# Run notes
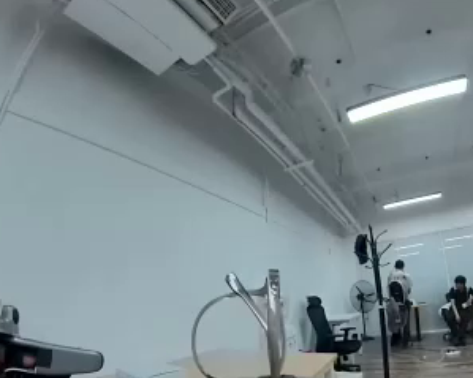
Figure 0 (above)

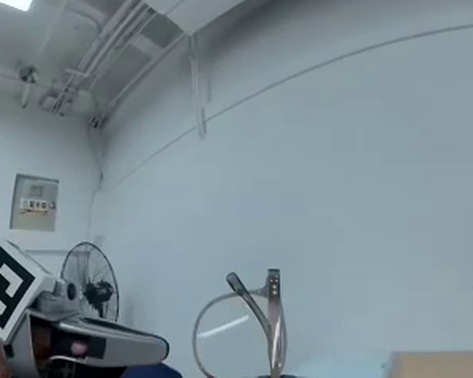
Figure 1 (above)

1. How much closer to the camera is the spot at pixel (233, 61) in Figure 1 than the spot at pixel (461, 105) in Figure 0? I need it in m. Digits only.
1.08
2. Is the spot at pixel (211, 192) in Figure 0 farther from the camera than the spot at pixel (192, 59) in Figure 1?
Yep.
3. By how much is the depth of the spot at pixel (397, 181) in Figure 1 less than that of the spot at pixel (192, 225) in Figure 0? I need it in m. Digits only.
1.18
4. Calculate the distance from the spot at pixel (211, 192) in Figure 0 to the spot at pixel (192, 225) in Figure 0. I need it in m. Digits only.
0.45
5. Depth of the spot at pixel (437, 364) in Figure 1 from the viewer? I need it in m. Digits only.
0.43
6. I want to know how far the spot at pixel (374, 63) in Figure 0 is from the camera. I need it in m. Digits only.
2.61
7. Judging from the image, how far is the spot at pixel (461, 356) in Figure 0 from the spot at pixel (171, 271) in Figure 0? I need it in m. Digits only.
3.89
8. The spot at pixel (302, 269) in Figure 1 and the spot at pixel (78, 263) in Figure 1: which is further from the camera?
spot at pixel (78, 263) in Figure 1
